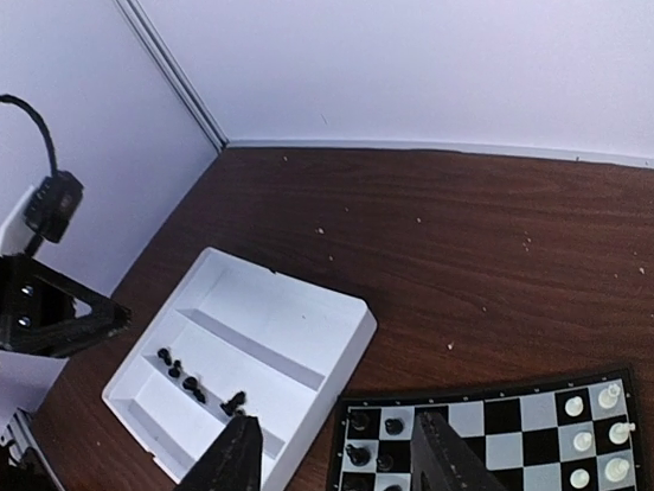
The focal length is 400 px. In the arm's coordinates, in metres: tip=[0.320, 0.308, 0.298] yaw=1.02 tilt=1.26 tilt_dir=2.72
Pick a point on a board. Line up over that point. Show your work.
Board: pixel (518, 427)
Spot straight below the gripper: below the image
Error right in the image ~ 0.059 m
Error up in the image ~ 0.057 m
Image right, in the arm's axes = (cos(yaw), sin(yaw)) = (cos(1.02), sin(1.02)) = (0.523, 0.852)
Image up, in the arm's axes = (-sin(yaw), cos(yaw)) = (-0.852, 0.523)
Move = error right * image right + error up * image up = 0.059 * (0.523, 0.852) + 0.057 * (-0.852, 0.523) = (-0.018, 0.080) m
Target = tip + move = (0.320, 0.308) + (-0.018, 0.080) = (0.302, 0.388) m
Distance to move = sqrt((-0.018)**2 + 0.080**2) = 0.082 m
Lined up already (within 0.02 m)? 0.082 >= 0.02, so no
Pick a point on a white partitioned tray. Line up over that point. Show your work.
White partitioned tray: pixel (255, 330)
Spot straight below the gripper: below the image
Error right in the image ~ -0.215 m
Error up in the image ~ 0.231 m
Image right, in the arm's axes = (cos(yaw), sin(yaw)) = (cos(1.02), sin(1.02)) = (0.523, 0.852)
Image up, in the arm's axes = (-sin(yaw), cos(yaw)) = (-0.852, 0.523)
Move = error right * image right + error up * image up = -0.215 * (0.523, 0.852) + 0.231 * (-0.852, 0.523) = (-0.309, -0.062) m
Target = tip + move = (0.320, 0.308) + (-0.309, -0.062) = (0.011, 0.246) m
Distance to move = sqrt((-0.309)**2 + (-0.062)**2) = 0.315 m
Lined up already (within 0.02 m)? 0.315 >= 0.02, so no
